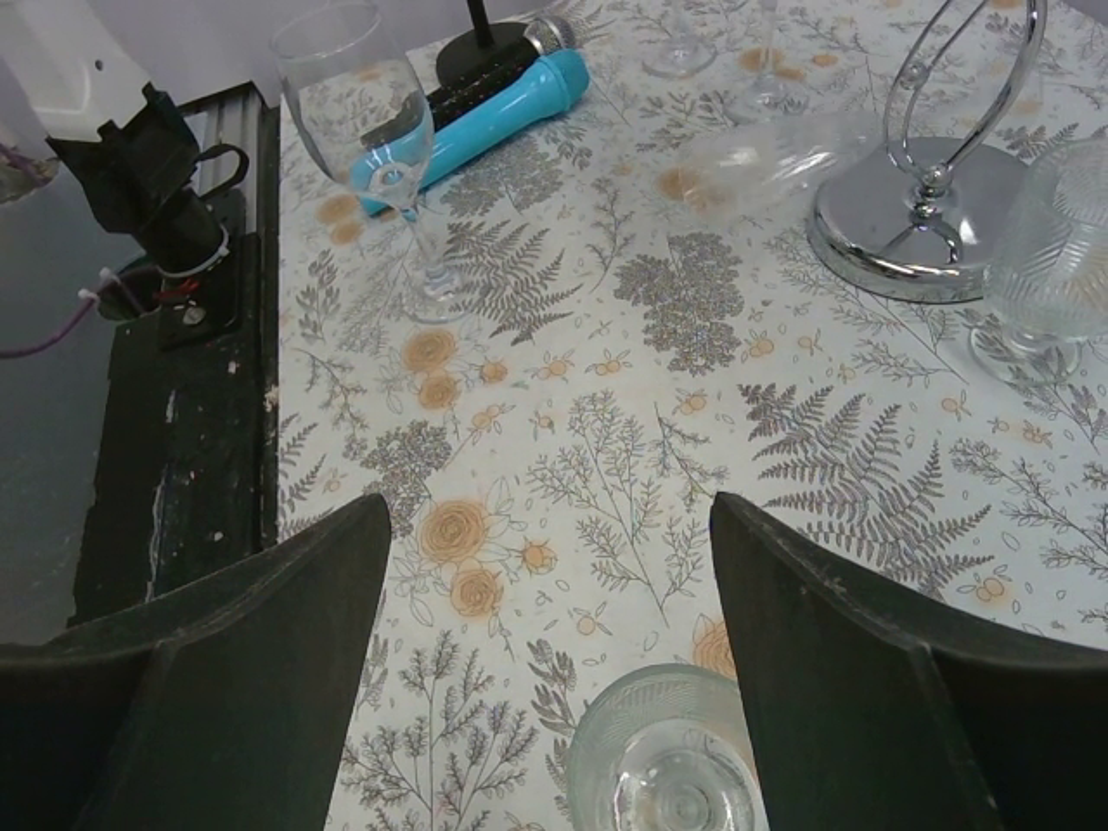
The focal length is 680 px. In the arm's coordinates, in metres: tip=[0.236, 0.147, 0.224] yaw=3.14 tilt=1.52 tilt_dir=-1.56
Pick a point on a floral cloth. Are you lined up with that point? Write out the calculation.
Floral cloth: pixel (644, 362)
Spot straight below the gripper: (633, 731)
Offset right in the picture ≈ 0.022 m
Offset up in the picture ≈ 0.219 m
Picture right, in the arm's axes = (cos(yaw), sin(yaw)) = (cos(3.14), sin(3.14)) = (-1.000, 0.002)
Picture up, in the arm's axes = (-sin(yaw), cos(yaw)) = (-0.002, -1.000)
Move = offset right * picture right + offset up * picture up = 0.022 * (-1.000, 0.002) + 0.219 * (-0.002, -1.000) = (-0.022, -0.219) m
Goal = tip + move = (0.236, 0.147) + (-0.022, -0.219) = (0.214, -0.072) m
Distance to move = sqrt((-0.022)^2 + (-0.219)^2) = 0.220 m
Lined up (within 0.02 m)? 0.220 >= 0.02, so no
